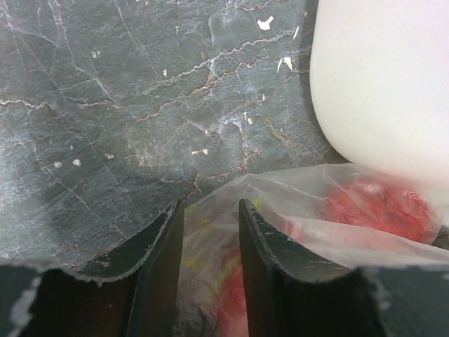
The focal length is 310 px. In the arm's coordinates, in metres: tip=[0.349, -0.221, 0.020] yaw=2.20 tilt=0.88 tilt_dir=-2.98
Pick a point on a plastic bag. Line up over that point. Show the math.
Plastic bag: at (400, 215)
Where the gripper would land: (201, 203)
Gap right in the picture ≈ 0.103 m
Gap up in the picture ≈ -0.010 m
Picture right, in the arm's axes = (cos(yaw), sin(yaw)) = (cos(2.20), sin(2.20)) = (-0.589, 0.808)
Picture up, in the arm's axes = (-sin(yaw), cos(yaw)) = (-0.808, -0.589)
Move = gap right × picture right + gap up × picture up = 0.103 × (-0.589, 0.808) + (-0.010) × (-0.808, -0.589) = (-0.053, 0.089) m
Target = tip + move = (0.349, -0.221) + (-0.053, 0.089) = (0.296, -0.132) m
Length of the move = √((-0.053)² + 0.089²) = 0.104 m
Lined up before moving (within 0.02 m)? 0.104 ≥ 0.02, so no
